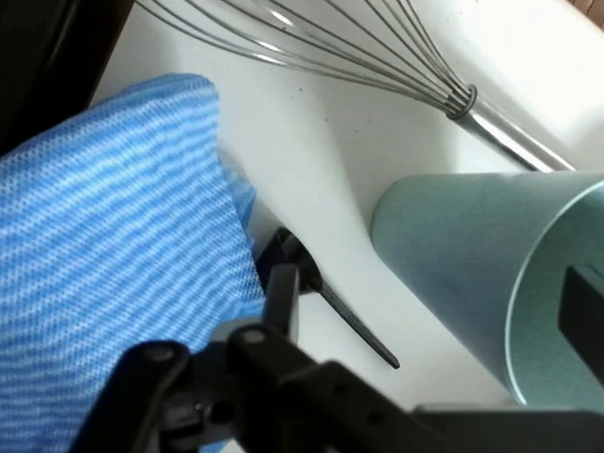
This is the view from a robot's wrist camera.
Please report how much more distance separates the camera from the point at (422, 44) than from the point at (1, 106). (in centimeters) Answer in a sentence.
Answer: Along the depth axis, the point at (422, 44) lies beyond the point at (1, 106) by 7.5 centimeters.
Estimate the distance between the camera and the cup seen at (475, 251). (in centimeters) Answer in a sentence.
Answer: Looking through the camera, the cup seen at (475, 251) is about 17.8 centimeters away.
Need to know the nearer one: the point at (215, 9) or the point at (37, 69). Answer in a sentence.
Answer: Of the point at (215, 9) and the point at (37, 69), the shallower in depth is the point at (37, 69).
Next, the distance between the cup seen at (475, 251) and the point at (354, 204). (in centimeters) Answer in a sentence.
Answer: As the crow flies, the cup seen at (475, 251) to the point at (354, 204) is 10.1 centimeters.
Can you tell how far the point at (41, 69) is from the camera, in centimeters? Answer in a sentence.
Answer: The distance between the lens and the point at (41, 69) is 19.0 centimeters.
